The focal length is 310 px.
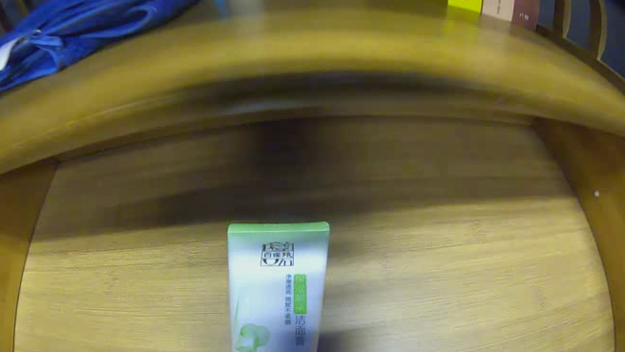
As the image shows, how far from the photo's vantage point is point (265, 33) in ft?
0.415

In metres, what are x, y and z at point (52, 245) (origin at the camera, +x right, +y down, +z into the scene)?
(-0.221, 0.053, 0.192)

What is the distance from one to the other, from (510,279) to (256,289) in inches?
6.84

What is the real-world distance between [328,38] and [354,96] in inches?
1.72

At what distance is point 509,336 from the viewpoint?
0.470ft

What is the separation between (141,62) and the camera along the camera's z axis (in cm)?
11.8

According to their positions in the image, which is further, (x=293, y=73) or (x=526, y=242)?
(x=526, y=242)

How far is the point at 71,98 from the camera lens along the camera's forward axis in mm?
105

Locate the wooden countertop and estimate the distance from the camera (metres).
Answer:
(322,52), 0.107 metres

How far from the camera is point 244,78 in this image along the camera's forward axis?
94 mm

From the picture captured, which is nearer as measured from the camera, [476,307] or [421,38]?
[421,38]

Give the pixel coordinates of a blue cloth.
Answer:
(97, 10)

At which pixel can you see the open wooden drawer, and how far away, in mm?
[465,311], 157 mm

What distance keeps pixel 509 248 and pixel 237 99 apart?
0.209 m

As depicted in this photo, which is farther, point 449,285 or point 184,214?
point 184,214

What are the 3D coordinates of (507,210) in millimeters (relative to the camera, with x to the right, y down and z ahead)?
(154, 20, 212)

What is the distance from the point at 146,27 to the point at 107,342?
23.7cm

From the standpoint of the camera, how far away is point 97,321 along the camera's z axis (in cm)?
15.2

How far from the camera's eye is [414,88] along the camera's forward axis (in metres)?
0.096

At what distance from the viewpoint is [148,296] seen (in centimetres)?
16.6
